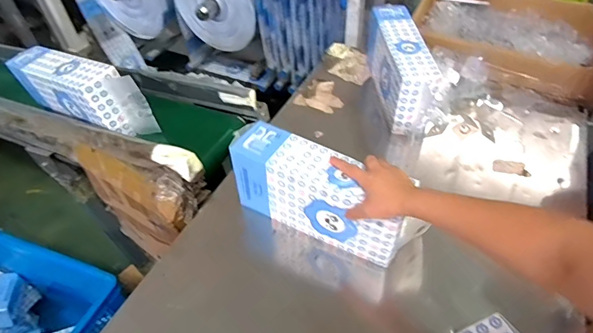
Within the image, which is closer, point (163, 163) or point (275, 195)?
point (275, 195)

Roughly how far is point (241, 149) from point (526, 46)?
0.965 metres

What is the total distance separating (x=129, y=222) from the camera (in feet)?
3.358

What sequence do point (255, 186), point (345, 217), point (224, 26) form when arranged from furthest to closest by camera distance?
1. point (224, 26)
2. point (255, 186)
3. point (345, 217)

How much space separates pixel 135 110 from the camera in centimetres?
93.0

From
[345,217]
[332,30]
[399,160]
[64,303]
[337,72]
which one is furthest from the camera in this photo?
[332,30]

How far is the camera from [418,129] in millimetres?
915

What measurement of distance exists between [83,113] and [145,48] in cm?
166.1

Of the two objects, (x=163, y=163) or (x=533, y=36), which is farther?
(x=533, y=36)

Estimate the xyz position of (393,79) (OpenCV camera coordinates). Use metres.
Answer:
(0.221, -0.195, 0.888)

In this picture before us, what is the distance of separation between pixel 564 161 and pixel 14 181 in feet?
7.464

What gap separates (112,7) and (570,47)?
2.081 meters

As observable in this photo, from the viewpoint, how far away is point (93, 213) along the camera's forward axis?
1.202 m

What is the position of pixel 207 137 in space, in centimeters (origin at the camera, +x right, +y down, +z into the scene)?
(-19.9, -6.2, 90.8)

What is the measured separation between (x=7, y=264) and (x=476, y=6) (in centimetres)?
176.2

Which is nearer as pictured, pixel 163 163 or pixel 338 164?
pixel 338 164

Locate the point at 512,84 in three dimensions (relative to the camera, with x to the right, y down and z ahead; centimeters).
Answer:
(57.5, -21.7, 102.6)

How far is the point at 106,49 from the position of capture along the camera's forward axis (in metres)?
2.248

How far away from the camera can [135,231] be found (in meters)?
1.055

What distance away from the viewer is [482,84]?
104.2cm

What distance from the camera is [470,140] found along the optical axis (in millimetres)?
911

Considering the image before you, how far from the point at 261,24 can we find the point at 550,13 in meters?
1.124

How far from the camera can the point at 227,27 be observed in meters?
1.903
